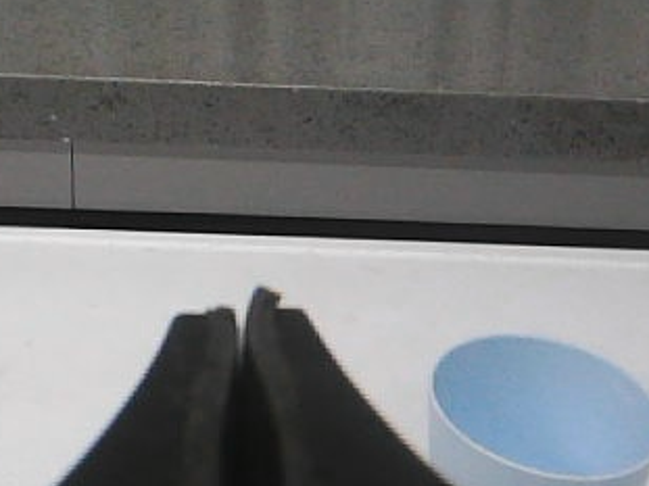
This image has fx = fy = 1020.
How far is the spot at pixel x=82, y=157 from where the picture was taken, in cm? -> 59.1 cm
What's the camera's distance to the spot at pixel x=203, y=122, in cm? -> 57.1 cm
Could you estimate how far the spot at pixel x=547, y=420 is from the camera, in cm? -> 40.1 cm
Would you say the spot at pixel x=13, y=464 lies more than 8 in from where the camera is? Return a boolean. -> True
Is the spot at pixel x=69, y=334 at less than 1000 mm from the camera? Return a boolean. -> True
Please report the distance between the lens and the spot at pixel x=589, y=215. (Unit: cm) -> 63.0 cm
